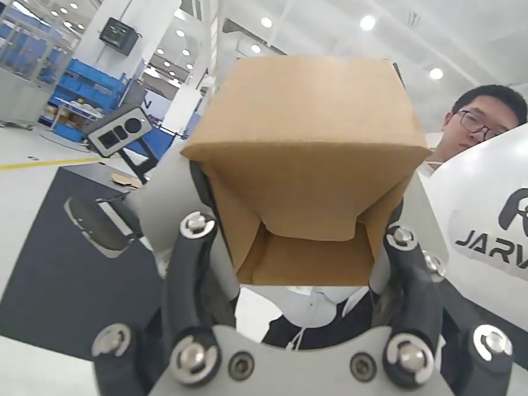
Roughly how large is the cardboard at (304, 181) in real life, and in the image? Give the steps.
Real span: about 10.4 cm
Edges: (304, 284), (306, 57)
Span in pixels = sqrt((306 - 304)^2 + (284 - 57)^2) = 227 px
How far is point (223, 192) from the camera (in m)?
0.11
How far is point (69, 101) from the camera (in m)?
5.03
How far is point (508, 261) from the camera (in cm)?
15.8
